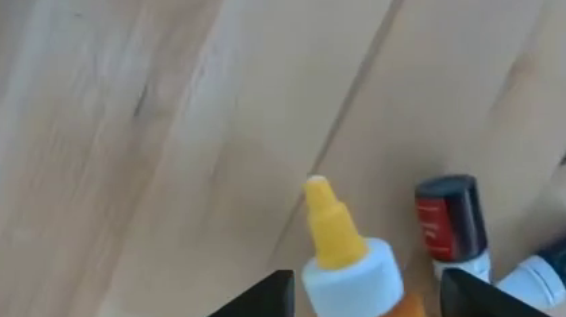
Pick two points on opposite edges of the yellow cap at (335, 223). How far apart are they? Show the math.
Physical span ≈ 2.4 cm
Opposite edges: (326, 178), (344, 265)
Apparent span = √((344 − 326)² + (265 − 178)²) = 89 px
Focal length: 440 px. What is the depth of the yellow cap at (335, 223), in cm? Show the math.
Distance = focal length × physical span / apparent span = 440 × 2.4 / 89 = 11.9 cm
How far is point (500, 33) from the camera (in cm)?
13.4
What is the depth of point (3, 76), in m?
0.12
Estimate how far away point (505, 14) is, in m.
0.13
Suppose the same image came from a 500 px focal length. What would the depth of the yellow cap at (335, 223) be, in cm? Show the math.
Distance = focal length × physical span / apparent span = 500 × 2.4 / 89 = 13.5 cm
